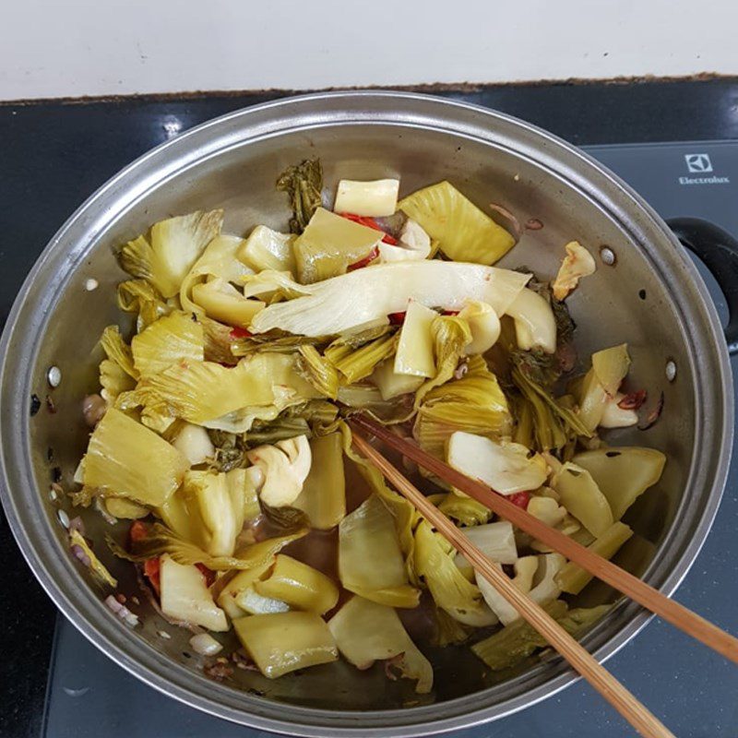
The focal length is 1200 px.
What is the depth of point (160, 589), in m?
0.44
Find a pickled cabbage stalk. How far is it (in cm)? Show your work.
Location: (388, 296)
Edge pixels: (253, 321), (527, 274)
Size in the image = sqrt((527 - 253)^2 + (321 - 274)^2) = 278 px
Real size ≈ 11.0 cm
Distance = focal length * real size / size in the image = 1200 * 11.0 / 278 = 47.5 cm
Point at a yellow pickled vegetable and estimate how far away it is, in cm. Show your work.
Location: (457, 224)
Edge pixels: (410, 195), (504, 255)
Size in the image = sqrt((504 - 410)^2 + (255 - 195)^2) = 112 px
Real size ≈ 4.6 cm
Distance = focal length * real size / size in the image = 1200 * 4.6 / 112 = 49.3 cm
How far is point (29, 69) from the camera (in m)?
0.54
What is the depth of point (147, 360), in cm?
46.0
